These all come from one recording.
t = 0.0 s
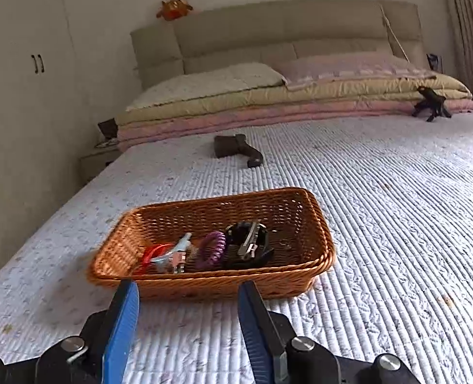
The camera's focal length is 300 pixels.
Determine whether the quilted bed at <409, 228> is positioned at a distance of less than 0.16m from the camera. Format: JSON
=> {"value": false}
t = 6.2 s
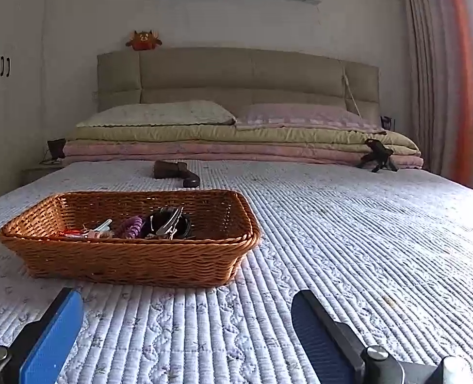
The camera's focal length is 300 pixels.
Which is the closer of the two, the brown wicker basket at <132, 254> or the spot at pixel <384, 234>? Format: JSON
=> {"value": "brown wicker basket at <132, 254>"}
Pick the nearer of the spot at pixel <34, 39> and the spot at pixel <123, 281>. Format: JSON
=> {"value": "spot at pixel <123, 281>"}
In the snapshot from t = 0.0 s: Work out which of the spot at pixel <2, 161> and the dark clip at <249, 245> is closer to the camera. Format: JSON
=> {"value": "dark clip at <249, 245>"}
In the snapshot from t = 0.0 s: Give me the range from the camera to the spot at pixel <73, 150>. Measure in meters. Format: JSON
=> {"value_m": 1.726}
